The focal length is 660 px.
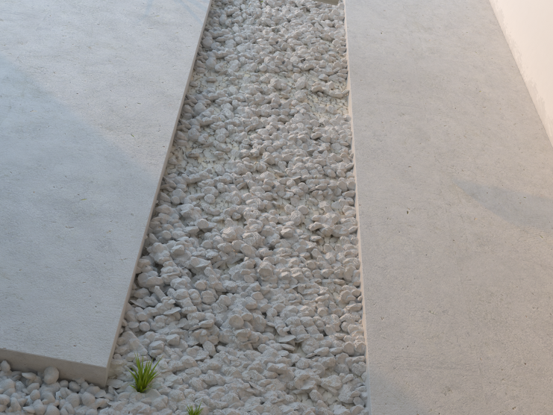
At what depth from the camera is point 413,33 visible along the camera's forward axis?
426 centimetres

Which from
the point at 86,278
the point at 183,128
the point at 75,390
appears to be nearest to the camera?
the point at 75,390

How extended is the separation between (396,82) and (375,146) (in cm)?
69

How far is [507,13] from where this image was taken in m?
4.56

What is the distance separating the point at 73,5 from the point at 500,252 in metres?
2.44

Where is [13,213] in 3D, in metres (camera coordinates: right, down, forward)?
(-0.92, 0.02, 2.26)

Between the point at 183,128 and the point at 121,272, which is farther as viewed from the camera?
the point at 183,128

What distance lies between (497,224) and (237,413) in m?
1.57

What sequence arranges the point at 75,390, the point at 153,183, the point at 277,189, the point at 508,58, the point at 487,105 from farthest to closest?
the point at 508,58 → the point at 487,105 → the point at 277,189 → the point at 153,183 → the point at 75,390

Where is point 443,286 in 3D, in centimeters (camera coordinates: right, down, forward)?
(64, 30, 257)

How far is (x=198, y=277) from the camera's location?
7.78 ft

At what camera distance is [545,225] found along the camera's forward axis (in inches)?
119

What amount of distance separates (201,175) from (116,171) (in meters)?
0.37

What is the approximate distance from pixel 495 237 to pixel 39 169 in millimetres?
1897

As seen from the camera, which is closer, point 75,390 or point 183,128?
point 75,390

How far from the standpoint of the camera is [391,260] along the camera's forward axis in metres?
2.61

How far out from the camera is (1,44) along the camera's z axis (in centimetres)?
305

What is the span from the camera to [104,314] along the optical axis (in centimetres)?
203

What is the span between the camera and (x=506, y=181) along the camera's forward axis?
10.5 ft

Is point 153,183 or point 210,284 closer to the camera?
point 210,284

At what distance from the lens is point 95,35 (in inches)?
130

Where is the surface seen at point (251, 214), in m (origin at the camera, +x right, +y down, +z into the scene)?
(-0.10, 0.03, 2.61)

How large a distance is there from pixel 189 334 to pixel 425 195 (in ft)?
4.41
